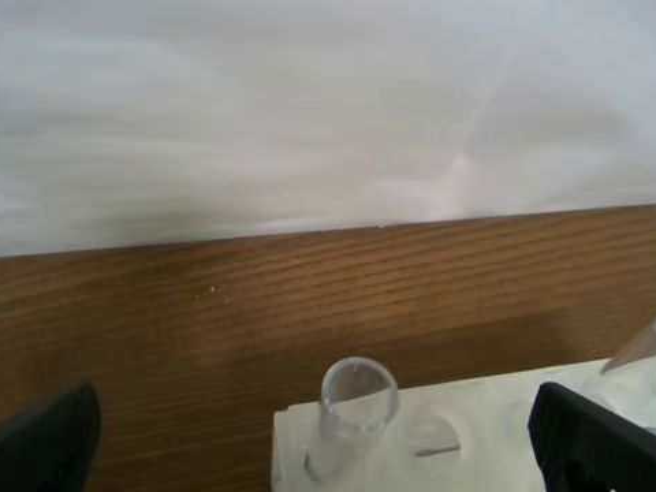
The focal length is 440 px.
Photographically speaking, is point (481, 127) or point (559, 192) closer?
point (481, 127)

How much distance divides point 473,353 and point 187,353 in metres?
0.158

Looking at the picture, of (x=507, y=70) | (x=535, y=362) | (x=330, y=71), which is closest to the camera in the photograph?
(x=330, y=71)

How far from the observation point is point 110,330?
0.236m

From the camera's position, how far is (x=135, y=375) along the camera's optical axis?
222mm

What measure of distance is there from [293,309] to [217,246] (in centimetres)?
6.6

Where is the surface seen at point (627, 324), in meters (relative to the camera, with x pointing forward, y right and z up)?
(0.277, 0.185, -0.049)

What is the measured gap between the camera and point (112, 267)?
0.857ft

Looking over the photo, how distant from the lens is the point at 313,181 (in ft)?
0.864

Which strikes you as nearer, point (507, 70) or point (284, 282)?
point (507, 70)

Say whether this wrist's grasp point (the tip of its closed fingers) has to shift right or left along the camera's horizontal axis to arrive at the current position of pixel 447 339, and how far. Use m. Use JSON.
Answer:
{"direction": "right", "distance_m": 0.072}

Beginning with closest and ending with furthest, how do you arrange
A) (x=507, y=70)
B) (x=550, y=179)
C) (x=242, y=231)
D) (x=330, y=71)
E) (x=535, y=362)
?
1. (x=330, y=71)
2. (x=507, y=70)
3. (x=535, y=362)
4. (x=242, y=231)
5. (x=550, y=179)

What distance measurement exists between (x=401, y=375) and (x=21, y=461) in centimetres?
19.2

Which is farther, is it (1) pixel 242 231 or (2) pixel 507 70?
(1) pixel 242 231

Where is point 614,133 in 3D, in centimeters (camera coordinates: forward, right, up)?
(28.5, 18.2, 7.2)

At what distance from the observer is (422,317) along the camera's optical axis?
0.865 feet

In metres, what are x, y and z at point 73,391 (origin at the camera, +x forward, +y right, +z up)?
(0.088, -0.052, -0.030)

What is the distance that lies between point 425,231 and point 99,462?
23.2 cm

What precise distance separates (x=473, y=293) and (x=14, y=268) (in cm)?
27.8

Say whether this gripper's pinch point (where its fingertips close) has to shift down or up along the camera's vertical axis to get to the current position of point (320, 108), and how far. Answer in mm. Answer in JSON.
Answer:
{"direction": "up", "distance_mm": 106}

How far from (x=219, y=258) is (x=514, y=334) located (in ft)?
0.601

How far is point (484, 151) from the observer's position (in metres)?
0.273

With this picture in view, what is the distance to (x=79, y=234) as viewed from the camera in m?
0.259

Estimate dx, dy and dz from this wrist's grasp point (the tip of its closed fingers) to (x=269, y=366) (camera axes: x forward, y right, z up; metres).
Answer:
(0.137, -0.028, -0.028)

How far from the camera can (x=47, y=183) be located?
22.7 centimetres

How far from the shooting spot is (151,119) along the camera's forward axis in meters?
0.210

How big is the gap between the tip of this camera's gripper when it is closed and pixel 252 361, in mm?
144
